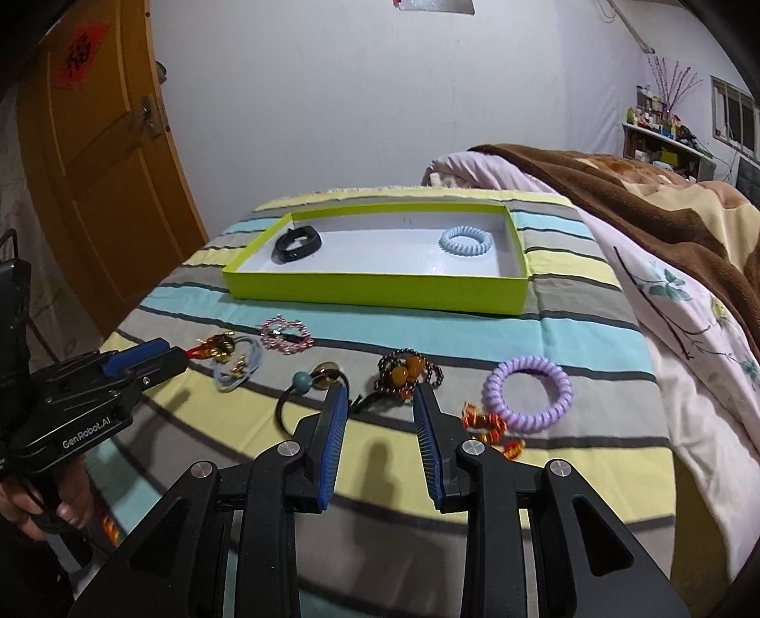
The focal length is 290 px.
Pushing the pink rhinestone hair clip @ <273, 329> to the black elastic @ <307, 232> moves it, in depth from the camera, farther
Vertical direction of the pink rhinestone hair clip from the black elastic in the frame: down
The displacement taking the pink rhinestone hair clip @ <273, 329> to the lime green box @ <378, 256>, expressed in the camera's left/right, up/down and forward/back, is 8.4 cm right, 7.3 cm up and 7.4 cm forward.
